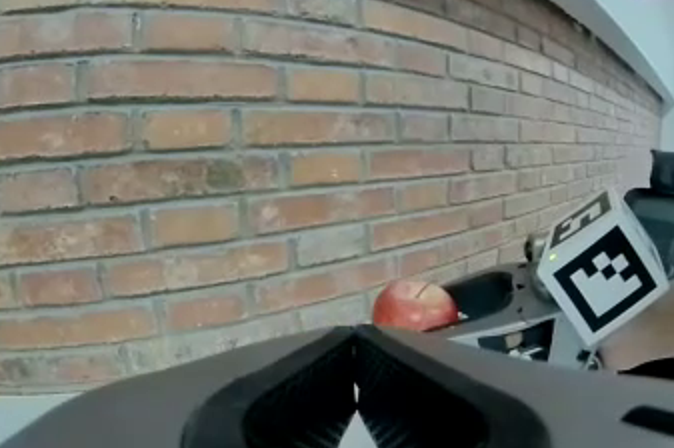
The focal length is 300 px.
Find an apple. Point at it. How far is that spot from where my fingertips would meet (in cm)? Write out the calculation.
Where the fingertips would meet: at (377, 329), depth ≈ 11.0 cm
Apple: at (415, 307), depth ≈ 24.0 cm
Ahead = object depth - fingertip depth = 24.0 - 11.0 = 13.0 cm
Right of the fingertips ≈ 4.1 cm
Down from the fingertips ≈ 4.3 cm
Straight-line distance = √(ahead² + right² + down²) = √(13.0² + 4.1² + 4.3²) = 14.3 cm
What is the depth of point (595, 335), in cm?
14.9
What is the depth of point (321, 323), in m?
0.450
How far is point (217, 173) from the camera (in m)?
0.350
